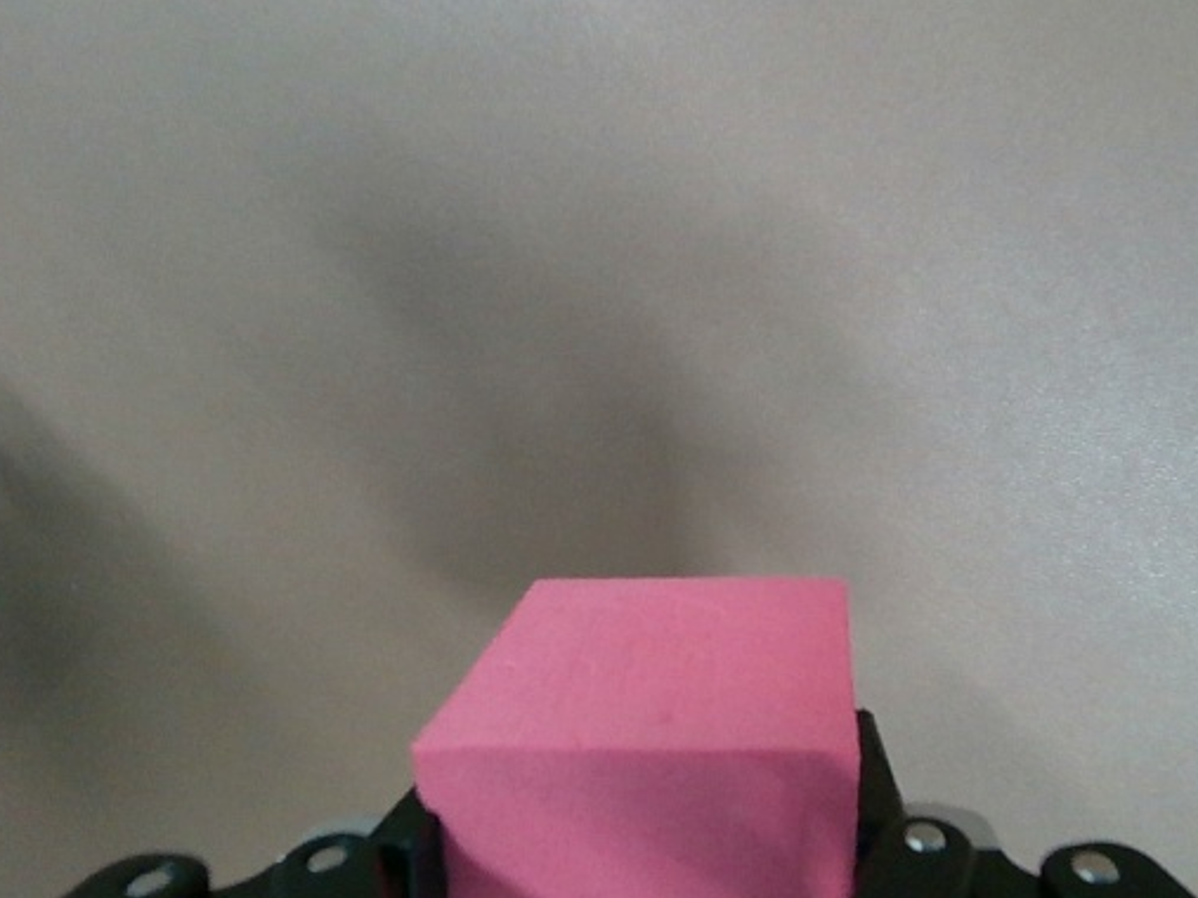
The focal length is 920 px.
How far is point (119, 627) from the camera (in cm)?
29.1
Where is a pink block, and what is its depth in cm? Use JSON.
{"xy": [636, 771], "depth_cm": 11.2}
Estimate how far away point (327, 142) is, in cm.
26.6
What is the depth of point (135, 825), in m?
0.298
